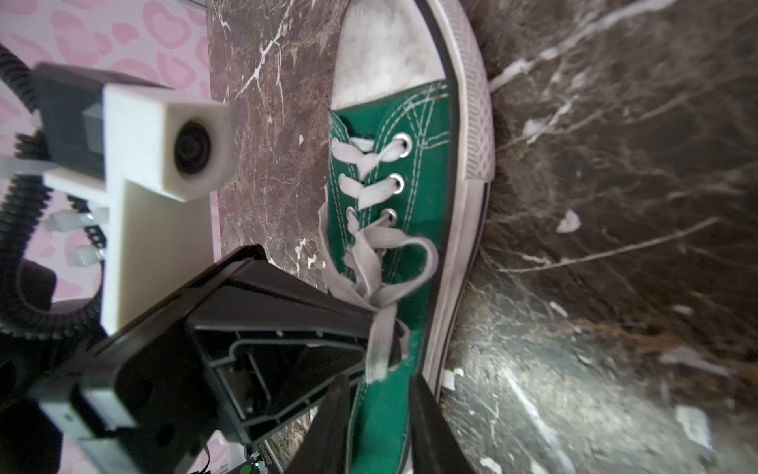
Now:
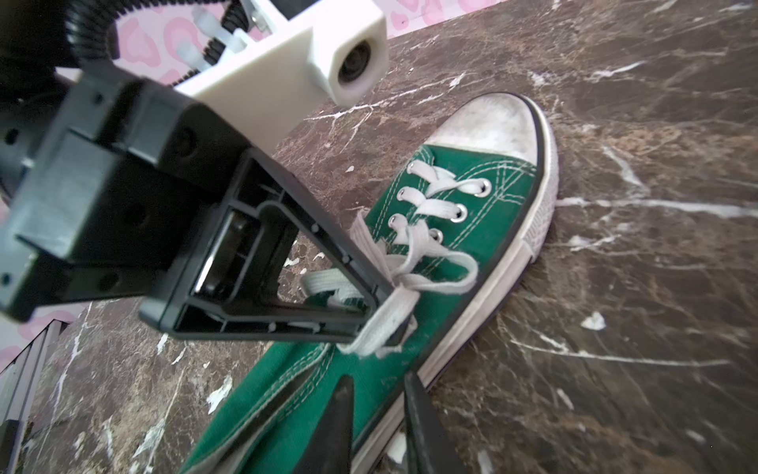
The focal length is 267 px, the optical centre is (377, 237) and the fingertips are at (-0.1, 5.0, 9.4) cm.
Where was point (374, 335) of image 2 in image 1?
[376, 360]
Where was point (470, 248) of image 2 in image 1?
[421, 218]
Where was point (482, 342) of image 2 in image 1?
[476, 279]
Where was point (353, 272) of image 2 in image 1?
[332, 336]
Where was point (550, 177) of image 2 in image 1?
[467, 81]
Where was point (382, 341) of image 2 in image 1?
[386, 363]
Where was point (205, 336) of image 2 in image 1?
[272, 432]
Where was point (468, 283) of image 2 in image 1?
[430, 270]
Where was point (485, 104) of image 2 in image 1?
[358, 17]
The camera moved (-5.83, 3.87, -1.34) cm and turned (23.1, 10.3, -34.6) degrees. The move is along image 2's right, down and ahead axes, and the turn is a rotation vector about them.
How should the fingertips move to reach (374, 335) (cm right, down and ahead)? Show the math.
Same point in image 1: (376, 360)
Lens distortion: small
Without the rotation = (376, 360) rotated by (-23.1, -10.3, 34.6) degrees = (183, 483)
Shift in x = 183 − 374 = -191 px
Pixels from centre = 183 − 377 = -194 px
Depth = (focal length × move right − pixels from centre × move ahead) / shift = (267 × (-5.83) − (-194) × (-1.34)) / (-191) = (-1556.61 − 259.96) / (-191) = -1816.57 / (-191) = 9.5 cm
Right of the camera ≈ -0.1 cm
Down from the camera ≈ 3.3 cm
Offset = (right, down, depth) − fingertips = (-0.1, 3.3, 9.5) − (-0.1, 5.0, 9.4) = (0.0, -1.7, 0.1) cm
Would closing now pinch that exact spot? maybe
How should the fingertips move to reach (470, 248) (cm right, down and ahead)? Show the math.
Same point in image 1: (421, 218)
Lens distortion: small
Without the rotation = (421, 218) rotated by (-23.1, -10.3, 34.6) degrees = (346, 338)
Shift in x = 346 − 470 = -124 px
Pixels from centre = 346 − 377 = -31 px
Depth = (focal length × move right − pixels from centre × move ahead) / shift = (267 × (-5.83) − (-31) × (-1.34)) / (-124) = (-1556.61 − 41.54) / (-124) = -1598.15 / (-124) = 12.9 cm
Right of the camera = (x − centre x) × depth / focal length = (470 − 377) × 12.9 / 267 = 4.5 cm
Down from the camera = (y − centre y) × depth / focal length = (248 − 237) × 12.9 / 267 = 0.5 cm
Offset = (right, down, depth) − fingertips = (4.5, 0.5, 12.9) − (-0.1, 5.0, 9.4) = (4.6, -4.5, 3.5) cm
Would closing now pinch that exact spot? no
